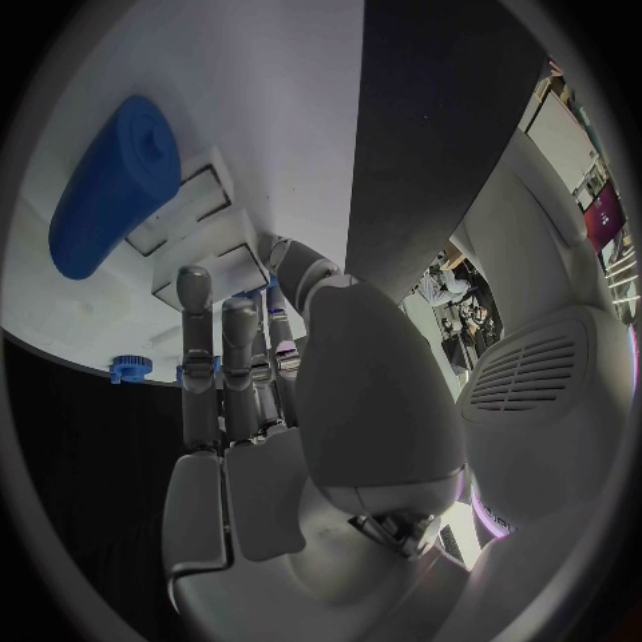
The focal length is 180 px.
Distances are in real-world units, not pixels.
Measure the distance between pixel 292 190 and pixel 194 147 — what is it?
2.06 inches

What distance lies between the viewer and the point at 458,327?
2221mm

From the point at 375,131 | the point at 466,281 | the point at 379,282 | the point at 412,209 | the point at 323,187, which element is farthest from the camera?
the point at 466,281

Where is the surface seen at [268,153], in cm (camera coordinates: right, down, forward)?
(-2.3, -6.1, 6.6)

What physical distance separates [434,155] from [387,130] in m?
0.047

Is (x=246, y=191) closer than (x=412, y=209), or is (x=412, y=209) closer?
(x=246, y=191)

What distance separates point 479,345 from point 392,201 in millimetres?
2882

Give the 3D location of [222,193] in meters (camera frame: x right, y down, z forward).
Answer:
(-0.043, -0.046, 0.066)

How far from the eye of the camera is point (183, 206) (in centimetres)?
6.6

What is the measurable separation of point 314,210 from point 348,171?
28mm

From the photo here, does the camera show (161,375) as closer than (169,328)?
No

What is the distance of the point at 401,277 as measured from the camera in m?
0.247

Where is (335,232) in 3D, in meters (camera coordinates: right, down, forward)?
(0.013, -0.053, 0.126)

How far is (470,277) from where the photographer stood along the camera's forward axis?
1.720 metres

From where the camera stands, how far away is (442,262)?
5.810 feet

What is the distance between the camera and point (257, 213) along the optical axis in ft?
0.299

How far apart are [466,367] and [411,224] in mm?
3043

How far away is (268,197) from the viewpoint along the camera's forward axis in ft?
0.281

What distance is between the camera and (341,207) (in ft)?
0.356

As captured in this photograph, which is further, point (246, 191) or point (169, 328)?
point (169, 328)

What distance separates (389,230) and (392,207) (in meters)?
0.025

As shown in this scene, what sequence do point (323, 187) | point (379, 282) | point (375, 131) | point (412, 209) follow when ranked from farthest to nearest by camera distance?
point (379, 282) → point (412, 209) → point (323, 187) → point (375, 131)

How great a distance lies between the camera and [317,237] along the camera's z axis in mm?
125
